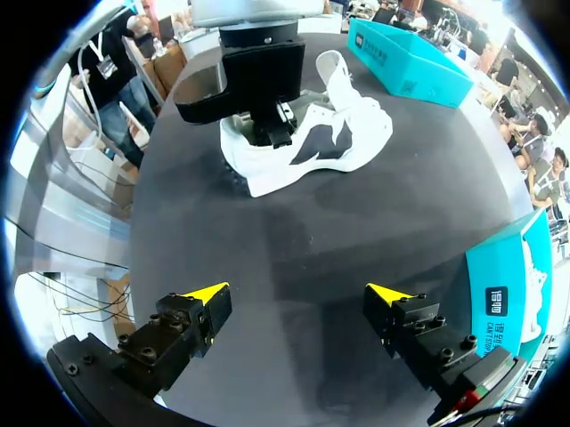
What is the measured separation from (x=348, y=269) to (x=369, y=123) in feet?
0.72

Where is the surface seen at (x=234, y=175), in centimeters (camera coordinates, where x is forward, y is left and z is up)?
(29.7, 10.6, 7.3)

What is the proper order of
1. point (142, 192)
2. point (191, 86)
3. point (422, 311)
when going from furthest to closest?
1. point (142, 192)
2. point (191, 86)
3. point (422, 311)

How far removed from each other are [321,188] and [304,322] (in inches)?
7.91

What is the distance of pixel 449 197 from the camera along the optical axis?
0.28m

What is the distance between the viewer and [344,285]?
0.24m

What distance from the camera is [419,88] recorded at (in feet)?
1.07

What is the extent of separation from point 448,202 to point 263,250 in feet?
1.15

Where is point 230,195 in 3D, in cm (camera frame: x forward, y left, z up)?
(28.7, 10.9, 3.8)

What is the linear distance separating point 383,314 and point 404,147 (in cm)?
34.9

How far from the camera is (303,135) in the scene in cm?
21.7

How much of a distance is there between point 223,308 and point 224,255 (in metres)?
0.18

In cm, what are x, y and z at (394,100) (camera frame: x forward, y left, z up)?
(36.1, -24.9, 30.5)

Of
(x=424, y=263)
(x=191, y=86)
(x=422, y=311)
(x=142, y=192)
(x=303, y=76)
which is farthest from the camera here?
(x=303, y=76)

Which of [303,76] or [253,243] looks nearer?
[253,243]

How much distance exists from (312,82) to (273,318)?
1.658 feet

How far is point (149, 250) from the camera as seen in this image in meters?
0.26

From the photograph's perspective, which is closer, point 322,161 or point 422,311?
point 422,311

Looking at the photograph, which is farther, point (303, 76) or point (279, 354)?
point (303, 76)

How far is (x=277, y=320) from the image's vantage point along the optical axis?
0.23m

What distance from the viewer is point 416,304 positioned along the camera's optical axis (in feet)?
0.21

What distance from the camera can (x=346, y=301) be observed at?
0.777ft

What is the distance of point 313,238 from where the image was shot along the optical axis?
264mm
